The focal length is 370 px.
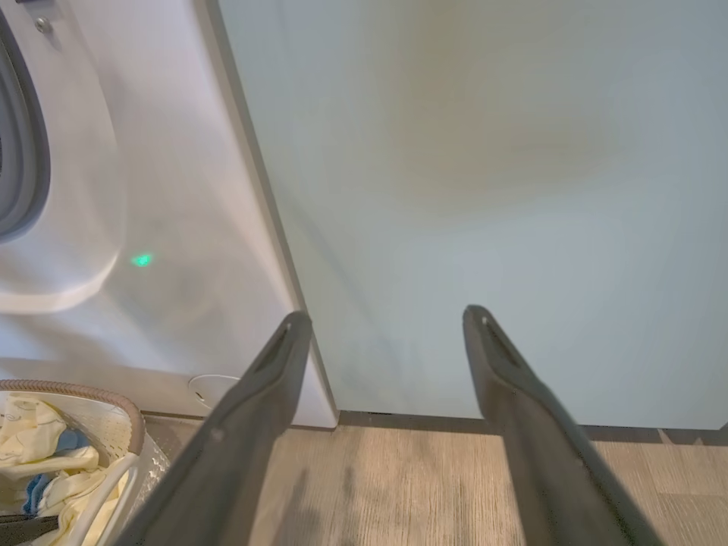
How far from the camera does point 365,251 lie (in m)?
0.26

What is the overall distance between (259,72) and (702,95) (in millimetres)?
215

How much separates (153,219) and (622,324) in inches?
13.88

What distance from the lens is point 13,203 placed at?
0.30 metres

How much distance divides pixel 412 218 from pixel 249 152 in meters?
0.10

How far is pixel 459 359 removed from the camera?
32.5cm

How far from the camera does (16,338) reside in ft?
1.38

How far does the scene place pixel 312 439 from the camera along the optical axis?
1.605 feet

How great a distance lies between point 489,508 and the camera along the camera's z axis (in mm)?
408

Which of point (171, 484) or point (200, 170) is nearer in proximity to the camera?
point (171, 484)

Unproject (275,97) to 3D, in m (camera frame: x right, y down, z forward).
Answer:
(-0.045, -0.091, 0.193)

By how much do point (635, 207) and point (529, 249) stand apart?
0.06 m

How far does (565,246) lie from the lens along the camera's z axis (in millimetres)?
228

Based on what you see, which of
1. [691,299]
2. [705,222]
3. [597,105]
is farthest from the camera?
[691,299]

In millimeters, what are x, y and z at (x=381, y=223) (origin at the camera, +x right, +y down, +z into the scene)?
(12, -32, 236)

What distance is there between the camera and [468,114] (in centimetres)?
18.2

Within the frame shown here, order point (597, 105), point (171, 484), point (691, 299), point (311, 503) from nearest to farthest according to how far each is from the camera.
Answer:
point (171, 484) → point (597, 105) → point (691, 299) → point (311, 503)

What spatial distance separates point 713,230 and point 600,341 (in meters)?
0.12

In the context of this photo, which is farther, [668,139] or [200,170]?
[200,170]

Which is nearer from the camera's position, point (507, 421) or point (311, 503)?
point (507, 421)

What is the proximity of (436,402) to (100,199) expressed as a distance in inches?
13.65

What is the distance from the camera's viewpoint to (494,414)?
0.08m

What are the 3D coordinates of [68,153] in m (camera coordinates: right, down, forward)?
(-0.203, -0.082, 0.261)
